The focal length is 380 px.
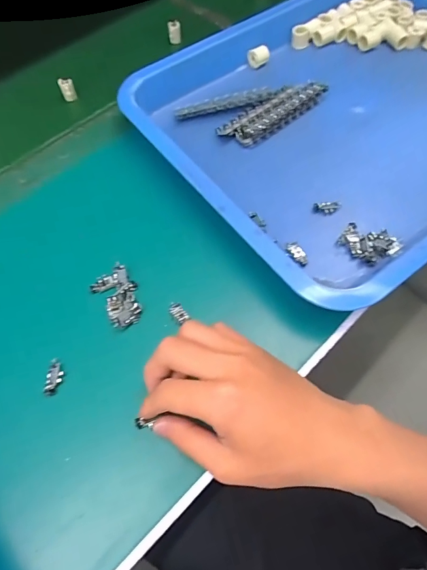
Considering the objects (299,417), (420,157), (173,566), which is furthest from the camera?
(420,157)

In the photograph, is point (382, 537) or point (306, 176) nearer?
point (382, 537)

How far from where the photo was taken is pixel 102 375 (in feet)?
1.168

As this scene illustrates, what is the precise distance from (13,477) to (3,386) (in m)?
0.069

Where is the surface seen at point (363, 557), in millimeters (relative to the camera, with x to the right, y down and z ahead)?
(121, 218, 309)

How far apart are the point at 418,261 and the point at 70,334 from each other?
0.986ft

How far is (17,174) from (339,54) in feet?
1.326

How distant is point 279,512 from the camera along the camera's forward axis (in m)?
0.315

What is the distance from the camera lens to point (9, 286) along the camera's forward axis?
1.153 feet

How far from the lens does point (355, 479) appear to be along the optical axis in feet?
0.787

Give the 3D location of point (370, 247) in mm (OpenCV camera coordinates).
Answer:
(139, -33, 336)

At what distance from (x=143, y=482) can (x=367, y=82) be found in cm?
47.9

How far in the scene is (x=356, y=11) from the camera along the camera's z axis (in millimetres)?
489

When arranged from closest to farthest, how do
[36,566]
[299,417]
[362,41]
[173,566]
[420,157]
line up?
[299,417] < [36,566] < [173,566] < [420,157] < [362,41]

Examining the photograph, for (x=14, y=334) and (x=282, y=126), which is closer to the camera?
(x=14, y=334)

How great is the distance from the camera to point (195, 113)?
41.4 centimetres

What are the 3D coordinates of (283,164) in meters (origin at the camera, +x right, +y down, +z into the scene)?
(0.071, -0.124, 0.391)

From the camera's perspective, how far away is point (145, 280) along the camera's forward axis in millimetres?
382

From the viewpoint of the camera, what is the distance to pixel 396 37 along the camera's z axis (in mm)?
465

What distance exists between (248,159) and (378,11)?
0.290m

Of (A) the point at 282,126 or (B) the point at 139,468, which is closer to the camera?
(B) the point at 139,468

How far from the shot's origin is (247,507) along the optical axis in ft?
1.028

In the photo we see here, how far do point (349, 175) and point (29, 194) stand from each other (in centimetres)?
32.7
